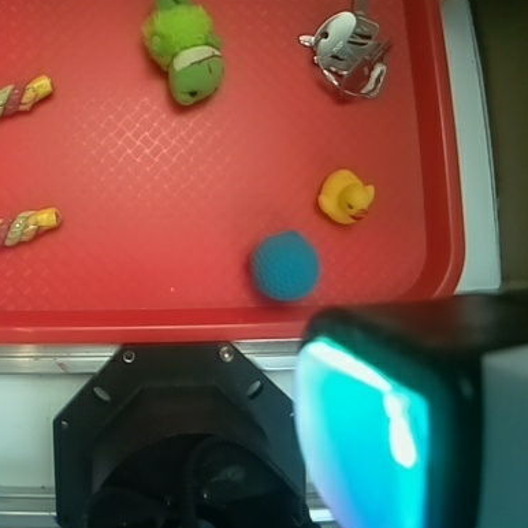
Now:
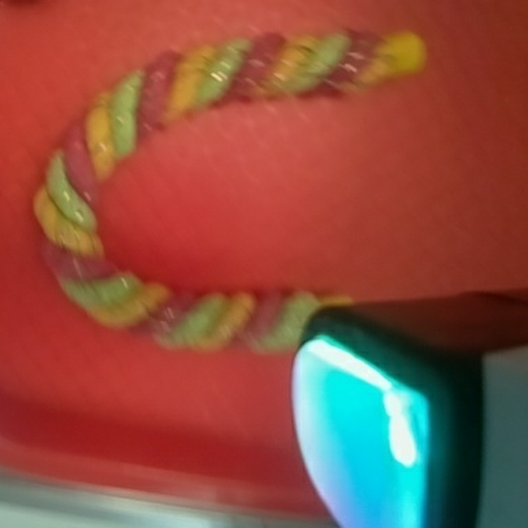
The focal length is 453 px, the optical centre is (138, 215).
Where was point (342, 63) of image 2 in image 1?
[11, 98]
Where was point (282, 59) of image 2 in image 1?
out of view
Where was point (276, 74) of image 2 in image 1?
out of view
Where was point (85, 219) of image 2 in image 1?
out of view
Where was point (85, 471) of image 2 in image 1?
out of view
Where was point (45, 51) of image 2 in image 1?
out of view
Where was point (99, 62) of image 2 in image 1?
out of view
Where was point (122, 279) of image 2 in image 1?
out of view
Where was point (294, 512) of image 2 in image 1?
[64, 341]
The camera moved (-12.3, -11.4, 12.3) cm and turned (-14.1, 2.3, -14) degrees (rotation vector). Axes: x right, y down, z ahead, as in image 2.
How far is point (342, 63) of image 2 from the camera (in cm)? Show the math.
Match in image 1: (11, 98)
Lens distortion: too large to triangulate
Depth ≈ 13.0 cm
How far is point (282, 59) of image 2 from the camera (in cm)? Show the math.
Match in image 1: out of view, so can't triangulate
Depth ≈ 12.9 cm
